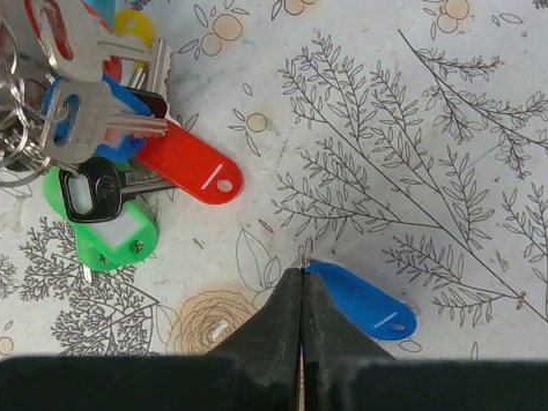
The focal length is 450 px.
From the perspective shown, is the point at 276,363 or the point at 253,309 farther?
the point at 253,309

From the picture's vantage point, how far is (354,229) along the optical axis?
17.7 cm

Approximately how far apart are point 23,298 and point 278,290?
0.13 metres

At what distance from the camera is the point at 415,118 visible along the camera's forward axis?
17.9 cm

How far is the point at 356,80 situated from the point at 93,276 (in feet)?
0.44

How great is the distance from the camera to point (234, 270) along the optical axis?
0.18 meters

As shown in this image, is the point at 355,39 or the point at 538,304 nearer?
the point at 538,304

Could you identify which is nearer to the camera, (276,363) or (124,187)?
(276,363)

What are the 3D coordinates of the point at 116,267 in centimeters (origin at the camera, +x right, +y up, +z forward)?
(-6.3, -2.5, 18.5)

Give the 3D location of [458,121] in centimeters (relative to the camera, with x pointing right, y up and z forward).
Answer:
(7.3, 3.3, 17.6)

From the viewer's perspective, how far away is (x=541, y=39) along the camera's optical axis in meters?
0.17

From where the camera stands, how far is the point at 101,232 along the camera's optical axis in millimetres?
175

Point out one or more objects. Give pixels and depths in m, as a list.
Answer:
- red key (191, 164): 0.179 m
- blue key (364, 301): 0.164 m

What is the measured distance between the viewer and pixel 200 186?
0.579ft

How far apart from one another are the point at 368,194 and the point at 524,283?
6.9 centimetres

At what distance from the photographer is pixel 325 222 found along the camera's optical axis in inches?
7.04

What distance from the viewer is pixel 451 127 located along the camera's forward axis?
176 mm

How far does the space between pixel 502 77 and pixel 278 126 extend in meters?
0.09
